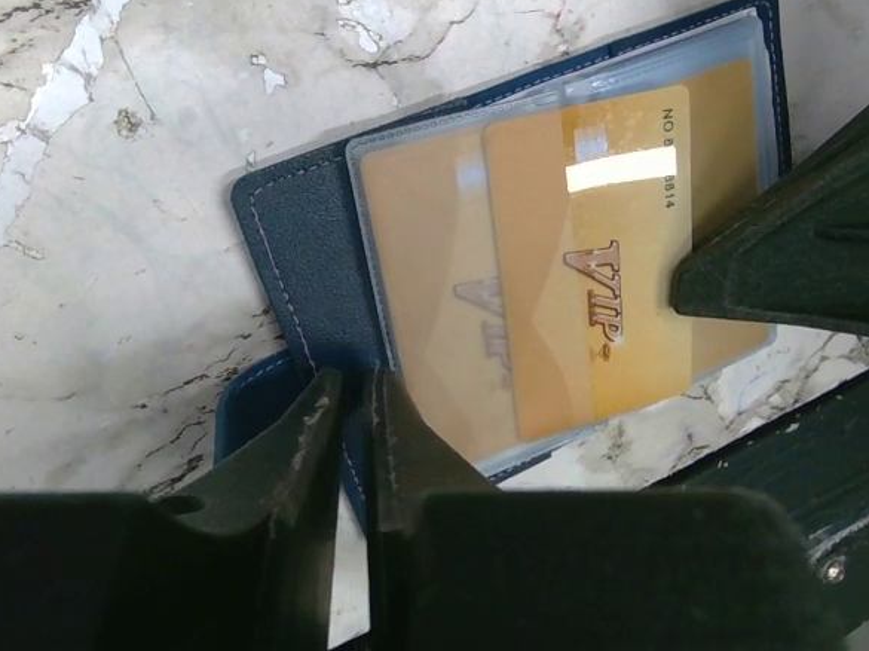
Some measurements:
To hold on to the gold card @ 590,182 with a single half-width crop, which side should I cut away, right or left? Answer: left
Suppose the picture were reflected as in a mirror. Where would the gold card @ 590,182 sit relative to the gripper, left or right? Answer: left
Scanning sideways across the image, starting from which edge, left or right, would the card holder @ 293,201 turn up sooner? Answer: left
